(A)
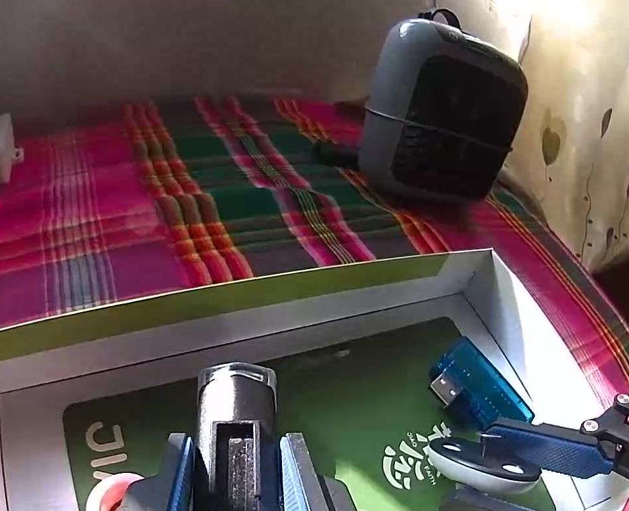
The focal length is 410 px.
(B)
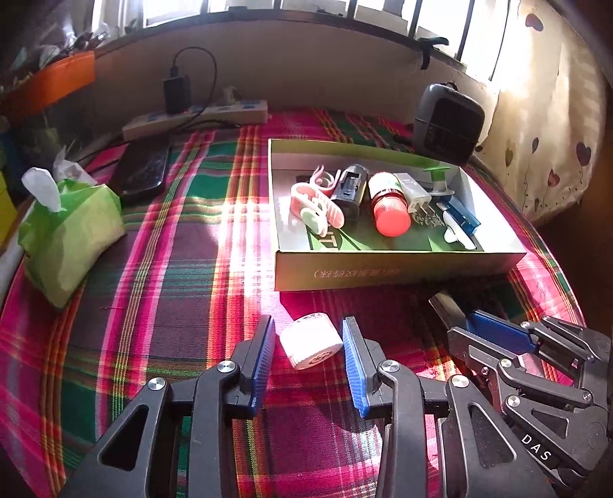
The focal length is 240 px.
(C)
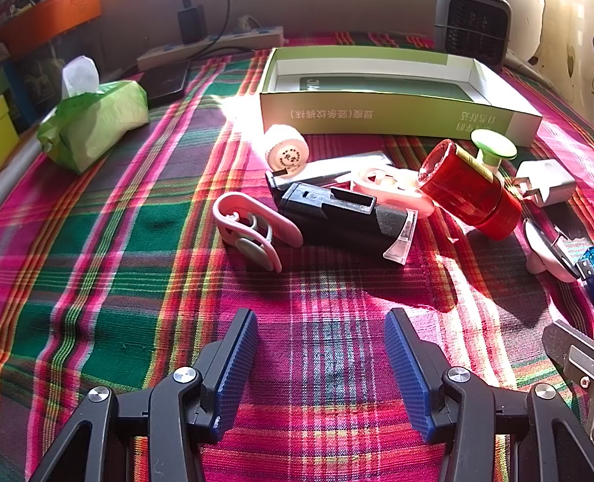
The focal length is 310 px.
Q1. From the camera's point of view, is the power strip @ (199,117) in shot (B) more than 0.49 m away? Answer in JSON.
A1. {"estimate": false}

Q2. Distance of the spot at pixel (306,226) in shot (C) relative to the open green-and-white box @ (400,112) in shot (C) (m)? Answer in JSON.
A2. {"estimate_m": 0.12}

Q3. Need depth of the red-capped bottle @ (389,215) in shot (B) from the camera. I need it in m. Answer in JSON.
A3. {"estimate_m": 0.16}

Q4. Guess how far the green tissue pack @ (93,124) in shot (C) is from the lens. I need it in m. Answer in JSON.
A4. {"estimate_m": 0.21}

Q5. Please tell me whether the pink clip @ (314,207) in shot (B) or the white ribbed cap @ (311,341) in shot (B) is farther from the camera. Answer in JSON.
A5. {"estimate": "pink clip"}

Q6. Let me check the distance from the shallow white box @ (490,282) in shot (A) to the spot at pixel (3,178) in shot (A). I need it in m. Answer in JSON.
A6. {"estimate_m": 0.30}

